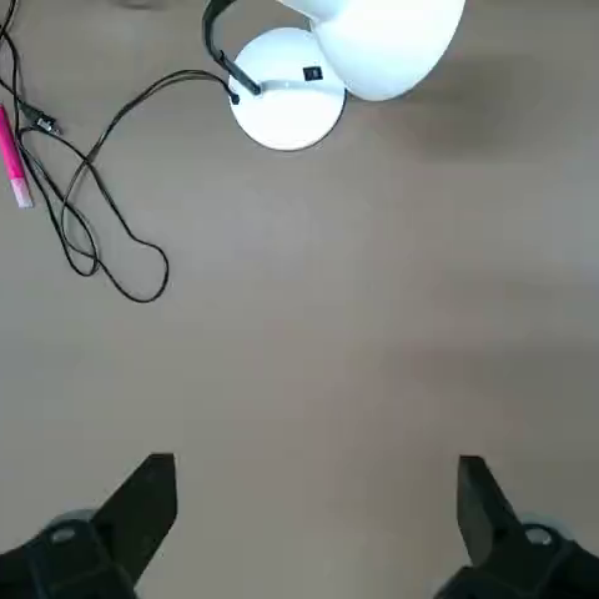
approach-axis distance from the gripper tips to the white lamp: 7 inches
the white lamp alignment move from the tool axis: right: 1 inch and up: 8 inches
